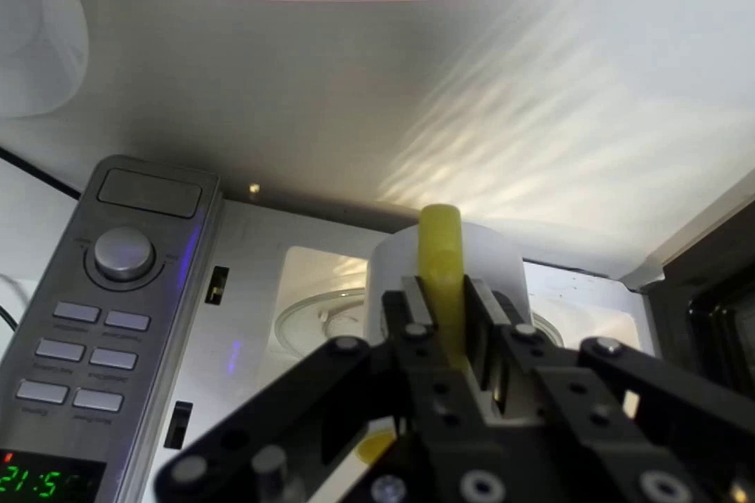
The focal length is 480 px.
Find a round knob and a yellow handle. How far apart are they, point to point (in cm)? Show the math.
Round knob: at (123, 249), depth: about 27.3 cm
Yellow handle: at (440, 246), depth: about 17.1 cm
Offset across the image: about 16.1 cm
Depth offset = 27.3 - 17.1 = 10.2 cm
Total distance = sqrt(offset across the image^2 + depth offset^2) = sqrt(16.1^2 + 10.2^2) = 19.1 cm
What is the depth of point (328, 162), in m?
0.324
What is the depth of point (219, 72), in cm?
26.6
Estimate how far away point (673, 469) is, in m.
0.073
